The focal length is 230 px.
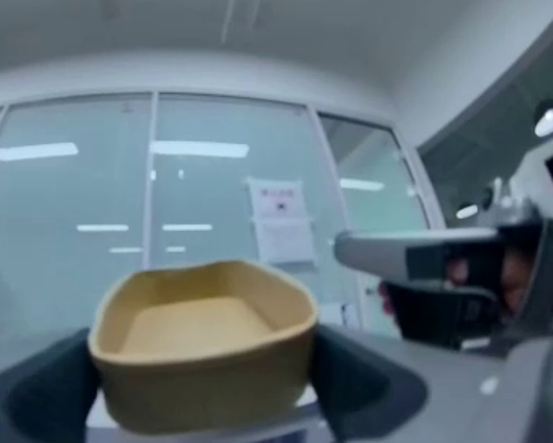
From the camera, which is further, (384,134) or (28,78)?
(384,134)

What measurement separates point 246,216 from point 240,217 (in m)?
0.03

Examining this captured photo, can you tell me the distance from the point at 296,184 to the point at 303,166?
154mm

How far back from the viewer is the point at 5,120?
68.3cm

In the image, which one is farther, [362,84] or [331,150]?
[362,84]

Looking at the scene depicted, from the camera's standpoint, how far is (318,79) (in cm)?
185.0

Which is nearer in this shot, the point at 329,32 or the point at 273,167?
the point at 273,167

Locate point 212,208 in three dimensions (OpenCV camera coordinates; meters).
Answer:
(-0.300, -0.062, 1.063)

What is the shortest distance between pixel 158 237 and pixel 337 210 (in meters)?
0.99

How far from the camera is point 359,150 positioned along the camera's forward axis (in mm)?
1737

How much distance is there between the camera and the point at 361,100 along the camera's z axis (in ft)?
6.50

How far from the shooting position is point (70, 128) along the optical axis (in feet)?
2.85

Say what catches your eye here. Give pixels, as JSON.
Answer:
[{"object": "container", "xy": [203, 345]}]

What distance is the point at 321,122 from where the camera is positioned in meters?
1.68

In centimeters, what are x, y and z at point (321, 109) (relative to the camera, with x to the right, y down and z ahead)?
(37.0, -82.2, 167.1)

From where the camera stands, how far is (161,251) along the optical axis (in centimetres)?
89.5

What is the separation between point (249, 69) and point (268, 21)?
0.77m

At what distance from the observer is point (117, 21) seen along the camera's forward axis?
4.232ft
